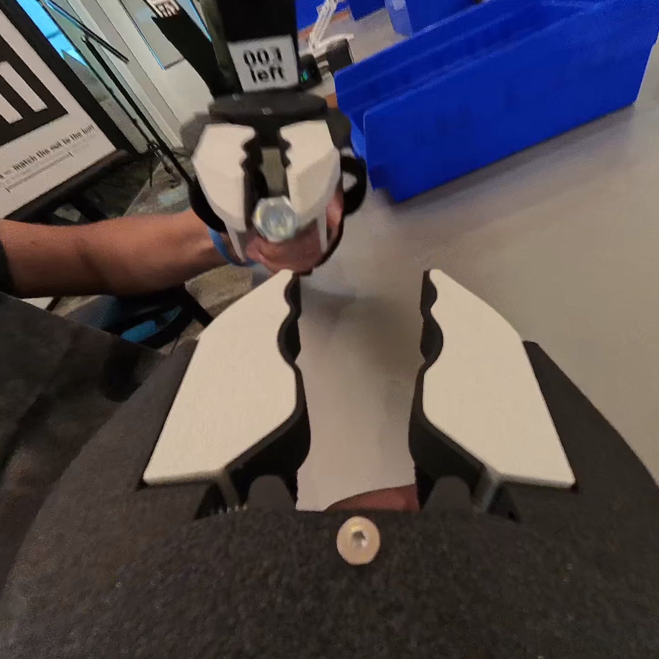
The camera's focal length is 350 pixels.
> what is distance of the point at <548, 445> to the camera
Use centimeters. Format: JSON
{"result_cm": 6}
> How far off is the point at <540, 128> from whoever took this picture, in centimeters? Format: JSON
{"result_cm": 32}
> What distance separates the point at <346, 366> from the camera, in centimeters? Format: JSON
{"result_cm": 26}
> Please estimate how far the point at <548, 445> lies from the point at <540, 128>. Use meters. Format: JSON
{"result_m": 0.38}
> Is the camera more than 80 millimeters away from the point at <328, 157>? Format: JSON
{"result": true}
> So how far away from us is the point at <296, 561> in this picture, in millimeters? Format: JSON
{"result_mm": 51}
